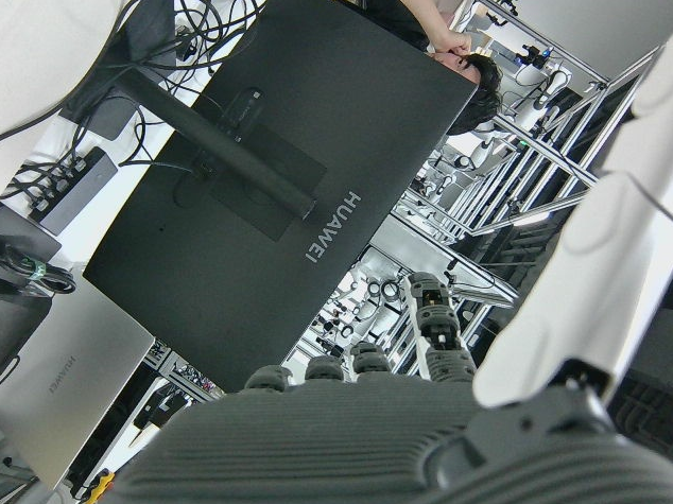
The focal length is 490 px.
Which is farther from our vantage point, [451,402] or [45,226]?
[45,226]

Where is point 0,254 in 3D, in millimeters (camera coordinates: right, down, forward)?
(-425, 3, 620)

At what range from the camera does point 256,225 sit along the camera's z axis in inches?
26.07

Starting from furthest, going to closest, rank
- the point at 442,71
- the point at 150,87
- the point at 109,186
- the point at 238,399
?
the point at 109,186, the point at 442,71, the point at 150,87, the point at 238,399

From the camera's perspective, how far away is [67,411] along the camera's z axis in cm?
85.0

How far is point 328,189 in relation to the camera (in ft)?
2.138

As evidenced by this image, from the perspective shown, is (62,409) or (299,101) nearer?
(299,101)

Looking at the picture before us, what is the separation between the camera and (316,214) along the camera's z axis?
0.651 m

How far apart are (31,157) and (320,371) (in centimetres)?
62.2

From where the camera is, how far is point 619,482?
0.065m

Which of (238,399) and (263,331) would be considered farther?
(263,331)

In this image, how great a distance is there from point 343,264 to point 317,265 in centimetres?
3.4

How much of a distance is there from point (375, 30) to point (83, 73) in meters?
0.369

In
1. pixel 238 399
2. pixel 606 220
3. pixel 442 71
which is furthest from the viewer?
pixel 442 71

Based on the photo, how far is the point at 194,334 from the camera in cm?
66.7

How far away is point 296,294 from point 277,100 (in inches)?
10.46

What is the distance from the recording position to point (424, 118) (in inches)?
25.31

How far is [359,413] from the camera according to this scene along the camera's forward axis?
0.093 m

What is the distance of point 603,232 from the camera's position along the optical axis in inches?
3.07

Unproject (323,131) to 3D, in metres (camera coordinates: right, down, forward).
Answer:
(-0.018, -0.162, 0.659)

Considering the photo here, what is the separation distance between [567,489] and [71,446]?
0.958 metres

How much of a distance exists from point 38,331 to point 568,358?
99.0 centimetres

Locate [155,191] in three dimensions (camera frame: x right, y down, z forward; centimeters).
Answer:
(-25.5, -8.5, 69.4)
